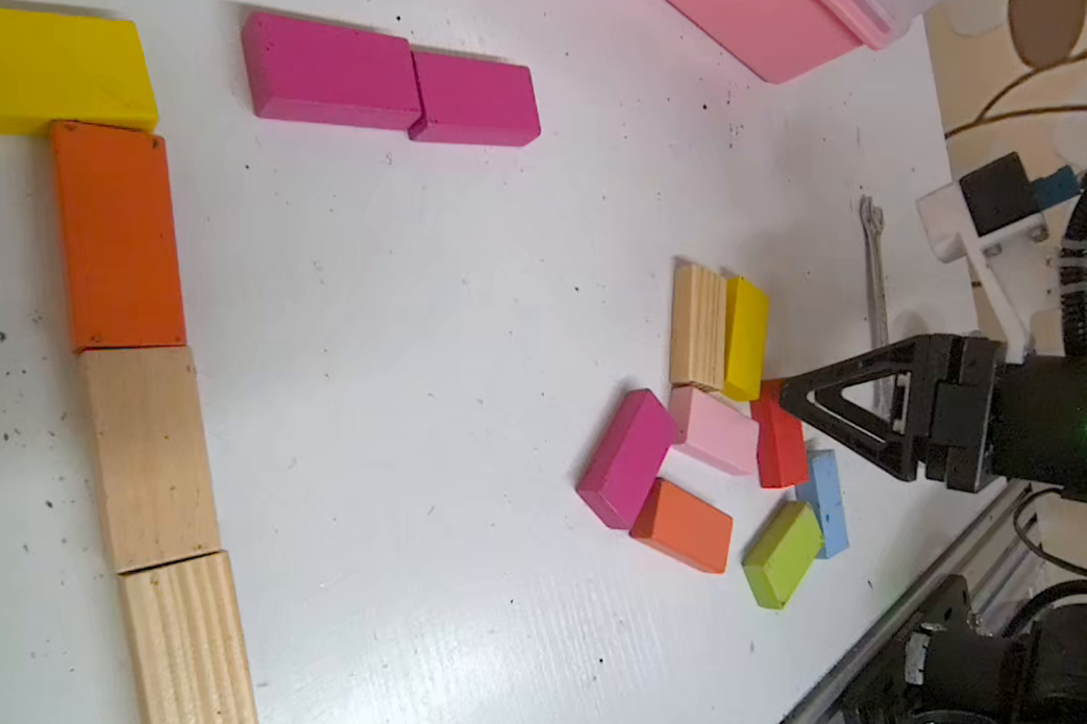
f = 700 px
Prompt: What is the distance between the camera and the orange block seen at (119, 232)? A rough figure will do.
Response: 8 inches

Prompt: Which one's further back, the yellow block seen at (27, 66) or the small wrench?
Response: the small wrench

